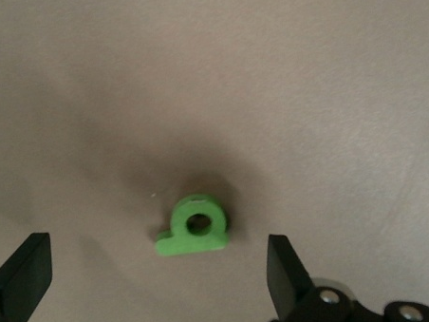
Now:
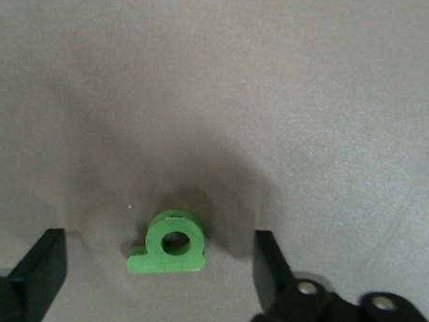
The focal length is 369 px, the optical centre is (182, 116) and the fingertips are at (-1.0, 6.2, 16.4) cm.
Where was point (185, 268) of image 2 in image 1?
[210, 247]
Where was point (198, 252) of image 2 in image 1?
[221, 231]
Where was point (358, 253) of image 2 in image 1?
[372, 221]
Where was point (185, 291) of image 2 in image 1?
[212, 269]
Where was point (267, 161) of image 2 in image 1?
[277, 141]
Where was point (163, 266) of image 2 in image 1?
[189, 247]
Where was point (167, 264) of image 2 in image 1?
[193, 244]
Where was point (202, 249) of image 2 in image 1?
[224, 228]
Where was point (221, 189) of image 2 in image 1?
[236, 171]
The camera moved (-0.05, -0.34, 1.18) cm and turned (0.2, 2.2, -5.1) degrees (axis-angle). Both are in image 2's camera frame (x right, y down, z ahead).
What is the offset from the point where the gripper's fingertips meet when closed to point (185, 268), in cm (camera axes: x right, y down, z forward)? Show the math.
Same point in image 1: (210, 247)
Lens distortion: small
With the camera's turn undone = (210, 247) rotated by (-0.2, -2.2, 5.1) degrees = (184, 250)
Shift in y = 250 - 268 = -18 px
Pixels from centre = 250 - 116 = 134 px
Depth = (focal length × move down - pixels from centre × move ahead) / shift = (369 × (-0.34) - 134 × 1.18) / (-18) = (-125.46 - 158.12) / (-18) = -283.58 / (-18) = 15.8 cm
Right of the camera = (x - centre x) × depth / focal length = (185 - 182) × 15.8 / 369 = 0.1 cm
Down from the camera = (y - centre y) × depth / focal length = (268 - 116) × 15.8 / 369 = 6.5 cm
Offset = (right, down, depth) - fingertips = (0.1, 6.5, 15.8) - (-1.0, 6.2, 16.4) = (1.1, 0.3, -0.6) cm
Between the fingers? yes
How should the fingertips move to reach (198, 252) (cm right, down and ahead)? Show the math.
Same point in image 1: (221, 231)
Lens distortion: small
With the camera's turn undone = (221, 231) rotated by (-0.2, -2.2, 5.1) degrees = (196, 234)
Shift in y = 234 - 252 = -18 px
Pixels from centre = 234 - 116 = 118 px
Depth = (focal length × move down - pixels from centre × move ahead) / shift = (369 × (-0.34) - 118 × 1.18) / (-18) = (-125.46 - 139.24) / (-18) = -264.7 / (-18) = 14.7 cm
Right of the camera = (x - centre x) × depth / focal length = (198 - 182) × 14.7 / 369 = 0.6 cm
Down from the camera = (y - centre y) × depth / focal length = (252 - 116) × 14.7 / 369 = 5.4 cm
Offset = (right, down, depth) - fingertips = (0.6, 5.4, 14.7) - (-1.0, 6.2, 16.4) = (1.6, -0.8, -1.7) cm
Between the fingers? yes
